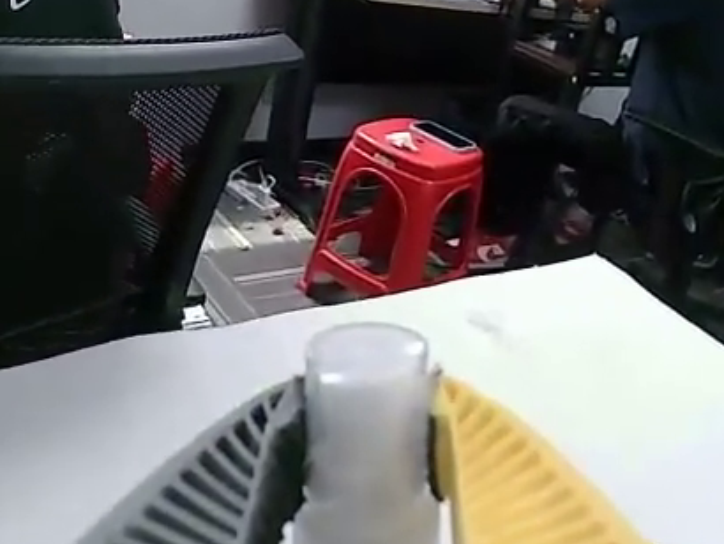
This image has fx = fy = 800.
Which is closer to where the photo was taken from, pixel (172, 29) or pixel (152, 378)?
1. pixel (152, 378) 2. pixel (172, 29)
1
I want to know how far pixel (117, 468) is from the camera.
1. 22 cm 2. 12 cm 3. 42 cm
3
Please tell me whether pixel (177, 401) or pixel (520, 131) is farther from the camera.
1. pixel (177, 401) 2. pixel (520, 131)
2
